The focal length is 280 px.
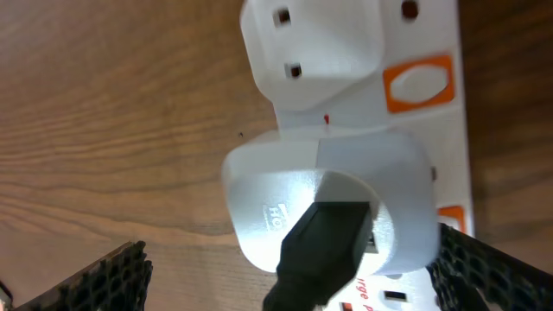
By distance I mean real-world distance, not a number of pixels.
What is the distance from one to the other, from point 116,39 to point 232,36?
8.1 centimetres

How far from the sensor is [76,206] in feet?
0.820

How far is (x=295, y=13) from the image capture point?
9.5cm

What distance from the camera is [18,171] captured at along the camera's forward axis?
0.273 m

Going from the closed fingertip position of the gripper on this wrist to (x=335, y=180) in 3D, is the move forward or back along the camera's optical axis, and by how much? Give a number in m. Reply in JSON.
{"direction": "back", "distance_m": 0.019}

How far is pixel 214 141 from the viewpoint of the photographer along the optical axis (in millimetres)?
162

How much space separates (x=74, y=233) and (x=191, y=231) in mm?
154

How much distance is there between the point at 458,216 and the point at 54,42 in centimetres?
25.6

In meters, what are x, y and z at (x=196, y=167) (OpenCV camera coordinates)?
(-0.048, 0.008, 0.175)

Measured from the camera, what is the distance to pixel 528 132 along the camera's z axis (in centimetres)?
10.3

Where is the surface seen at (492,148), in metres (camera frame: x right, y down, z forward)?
(0.085, -0.002, 0.109)

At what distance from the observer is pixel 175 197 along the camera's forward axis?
0.191 metres

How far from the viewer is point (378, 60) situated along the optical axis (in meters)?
0.089

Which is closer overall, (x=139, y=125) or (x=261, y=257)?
(x=261, y=257)

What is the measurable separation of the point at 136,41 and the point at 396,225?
0.545ft

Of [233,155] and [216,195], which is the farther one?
[216,195]

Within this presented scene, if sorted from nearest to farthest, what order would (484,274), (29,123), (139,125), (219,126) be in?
(484,274), (219,126), (139,125), (29,123)

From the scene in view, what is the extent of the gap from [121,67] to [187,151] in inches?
2.62

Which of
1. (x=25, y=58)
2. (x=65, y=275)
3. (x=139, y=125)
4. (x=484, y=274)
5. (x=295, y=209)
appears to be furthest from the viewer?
(x=65, y=275)

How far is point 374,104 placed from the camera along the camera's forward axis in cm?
9.5

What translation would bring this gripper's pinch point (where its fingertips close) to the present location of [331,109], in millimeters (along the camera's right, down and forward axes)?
(21, -51, 6)

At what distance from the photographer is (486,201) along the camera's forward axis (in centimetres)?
11.6

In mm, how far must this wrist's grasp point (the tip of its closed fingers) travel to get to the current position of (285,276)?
44

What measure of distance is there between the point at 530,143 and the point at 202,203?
0.548 feet

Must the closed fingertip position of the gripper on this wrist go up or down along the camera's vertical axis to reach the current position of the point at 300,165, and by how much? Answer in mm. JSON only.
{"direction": "up", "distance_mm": 32}

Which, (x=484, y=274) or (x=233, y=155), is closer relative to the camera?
(x=484, y=274)

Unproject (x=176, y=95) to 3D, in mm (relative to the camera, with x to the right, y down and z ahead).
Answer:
(-57, -34, 163)
